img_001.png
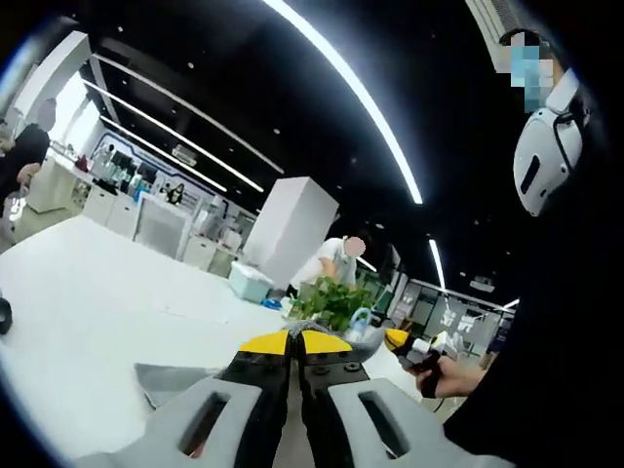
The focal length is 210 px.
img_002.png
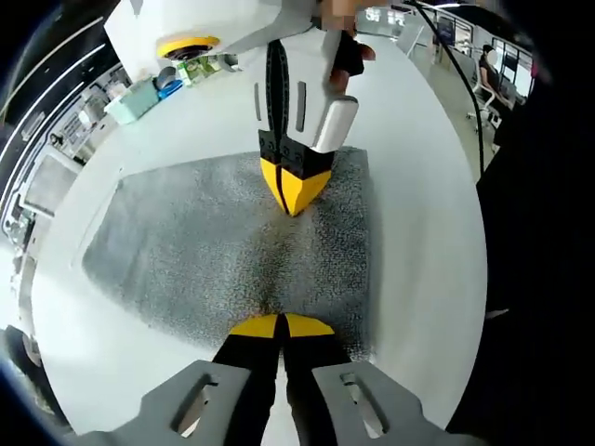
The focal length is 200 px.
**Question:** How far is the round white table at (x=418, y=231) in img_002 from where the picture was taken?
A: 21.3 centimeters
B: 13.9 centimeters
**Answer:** B

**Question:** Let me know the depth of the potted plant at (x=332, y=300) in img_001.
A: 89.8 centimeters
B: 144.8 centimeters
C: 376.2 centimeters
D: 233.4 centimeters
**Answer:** A

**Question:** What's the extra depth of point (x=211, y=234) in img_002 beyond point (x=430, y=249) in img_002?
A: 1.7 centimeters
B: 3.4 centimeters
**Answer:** B

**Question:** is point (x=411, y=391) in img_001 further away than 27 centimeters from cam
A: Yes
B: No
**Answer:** A

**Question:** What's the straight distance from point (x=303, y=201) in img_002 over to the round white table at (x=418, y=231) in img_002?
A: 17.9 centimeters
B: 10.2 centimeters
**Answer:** B

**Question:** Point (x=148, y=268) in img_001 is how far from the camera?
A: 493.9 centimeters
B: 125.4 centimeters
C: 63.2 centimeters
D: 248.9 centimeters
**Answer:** C

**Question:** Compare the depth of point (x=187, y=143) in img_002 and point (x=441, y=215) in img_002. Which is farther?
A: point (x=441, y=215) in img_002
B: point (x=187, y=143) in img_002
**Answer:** B

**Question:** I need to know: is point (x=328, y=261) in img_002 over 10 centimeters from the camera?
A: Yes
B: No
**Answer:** A

